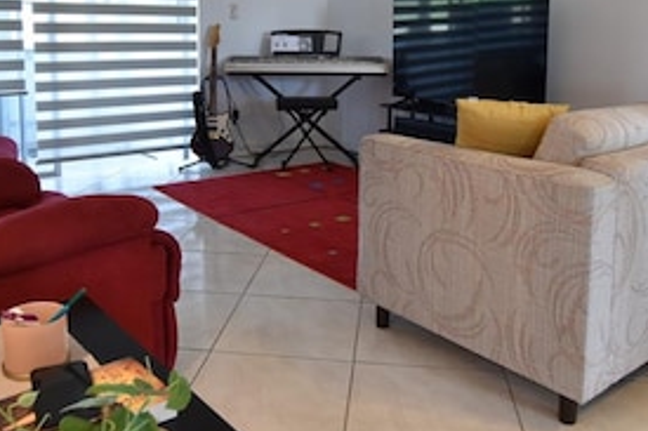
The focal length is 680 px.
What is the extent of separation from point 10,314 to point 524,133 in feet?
4.45

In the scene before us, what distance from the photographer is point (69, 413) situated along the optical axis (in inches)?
38.8

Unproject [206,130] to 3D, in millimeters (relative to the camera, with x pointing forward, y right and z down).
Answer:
(4447, -786, -581)

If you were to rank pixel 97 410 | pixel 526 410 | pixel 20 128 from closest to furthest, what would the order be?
pixel 97 410, pixel 526 410, pixel 20 128

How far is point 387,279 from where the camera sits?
222 centimetres

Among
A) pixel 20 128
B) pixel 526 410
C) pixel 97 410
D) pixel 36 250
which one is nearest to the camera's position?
pixel 97 410

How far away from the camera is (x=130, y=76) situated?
4.39 metres

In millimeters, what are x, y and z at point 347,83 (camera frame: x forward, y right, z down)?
(4776, 168, -965)

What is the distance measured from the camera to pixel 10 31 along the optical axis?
152 inches

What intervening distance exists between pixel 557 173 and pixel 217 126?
3.16 metres

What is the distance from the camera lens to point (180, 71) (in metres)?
4.59

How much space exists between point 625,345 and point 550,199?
18.4 inches

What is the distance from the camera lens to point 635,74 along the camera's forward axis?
3.47m

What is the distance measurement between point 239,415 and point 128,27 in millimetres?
3166

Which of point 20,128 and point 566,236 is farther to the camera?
point 20,128

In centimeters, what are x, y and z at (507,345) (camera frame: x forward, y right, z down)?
(191, 49, 33)

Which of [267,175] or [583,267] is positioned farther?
[267,175]

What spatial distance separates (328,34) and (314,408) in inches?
134

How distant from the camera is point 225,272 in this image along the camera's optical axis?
2844 millimetres

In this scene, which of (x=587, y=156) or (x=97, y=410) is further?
(x=587, y=156)

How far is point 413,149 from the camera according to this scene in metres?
2.00

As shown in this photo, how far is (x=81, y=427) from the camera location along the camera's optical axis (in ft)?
2.36

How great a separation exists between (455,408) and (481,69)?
2.40m
